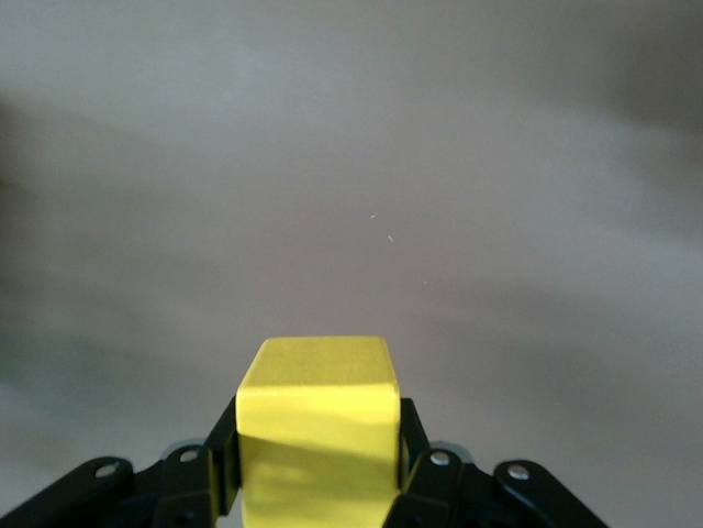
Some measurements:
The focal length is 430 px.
Operator: Depth to the spot at pixel (168, 416), please.
Robot: I'd say 54.0 cm.
Operator: How far is the yellow block @ (319, 425) from where the picture was taken?
Robot: Depth: 12.7 cm.
Operator: Is the spot at pixel (33, 474) further away from the camera than the spot at pixel (98, 196)?
Robot: Yep
Operator: How far apart are the yellow block @ (319, 425) and the spot at pixel (98, 196) in real space, point to point?
Robot: Roughly 47.4 cm.
Operator: Tell me the distance between the camera and the spot at pixel (481, 369).
Robot: 47.9 cm or so.
